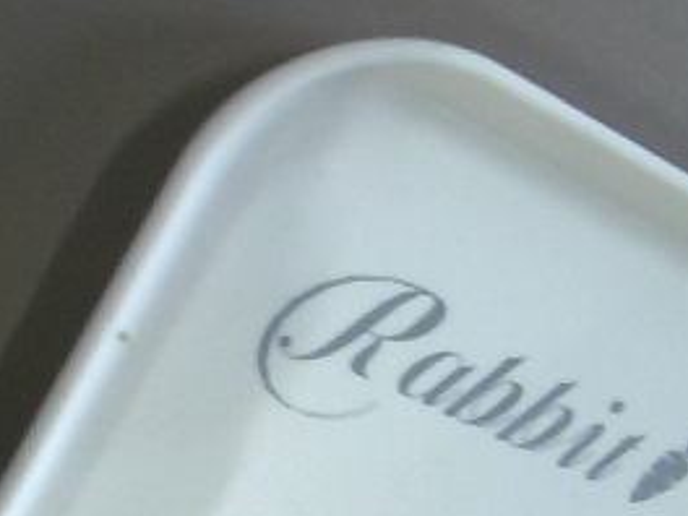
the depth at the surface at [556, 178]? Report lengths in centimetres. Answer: 19.9 cm
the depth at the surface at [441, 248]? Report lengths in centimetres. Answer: 19.8 cm
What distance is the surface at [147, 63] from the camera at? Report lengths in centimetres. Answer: 17.4 cm
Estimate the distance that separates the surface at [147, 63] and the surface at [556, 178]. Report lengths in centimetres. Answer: 6.9 cm
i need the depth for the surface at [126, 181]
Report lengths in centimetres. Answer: 17.8 cm
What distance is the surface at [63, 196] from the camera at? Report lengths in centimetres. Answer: 17.6 cm
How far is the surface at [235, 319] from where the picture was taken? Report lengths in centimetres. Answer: 19.1 cm
